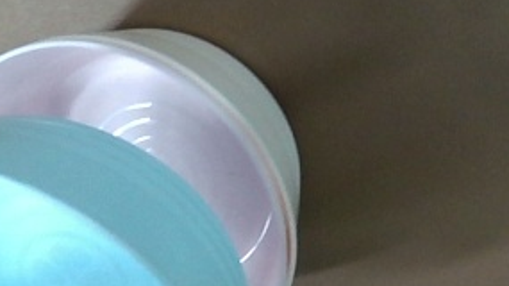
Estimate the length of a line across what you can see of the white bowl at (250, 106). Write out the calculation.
Physical size: about 10.1 cm
Edge pixels: (15, 50), (297, 220)
Size in the image = sqrt((297 - 15)^2 + (220 - 50)^2) = 329 px
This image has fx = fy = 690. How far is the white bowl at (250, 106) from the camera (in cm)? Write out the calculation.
Depth = focal length * physical size / size in the image = 690 * 10.1 / 329 = 21.2 cm
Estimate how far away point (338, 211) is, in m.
0.243
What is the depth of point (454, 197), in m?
0.228
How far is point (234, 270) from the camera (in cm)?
15.2
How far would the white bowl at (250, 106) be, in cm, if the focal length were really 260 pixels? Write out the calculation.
Depth = focal length * physical size / size in the image = 260 * 10.1 / 329 = 8.0 cm
